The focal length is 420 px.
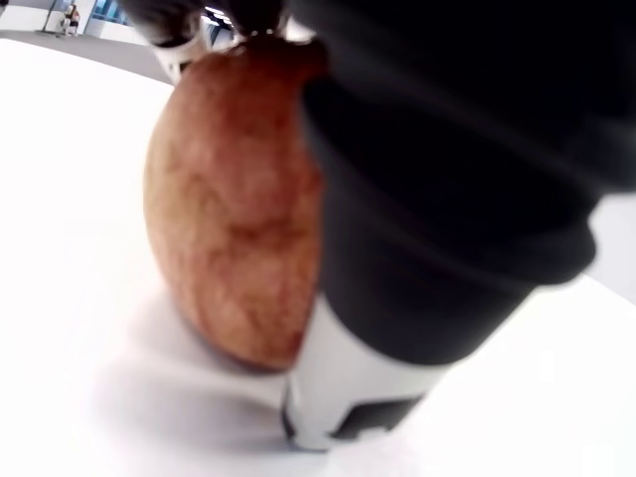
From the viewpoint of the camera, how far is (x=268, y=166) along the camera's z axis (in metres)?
0.091

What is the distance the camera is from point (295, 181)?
9.1cm

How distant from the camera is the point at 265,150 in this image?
0.298 ft

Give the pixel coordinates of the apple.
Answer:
(235, 208)
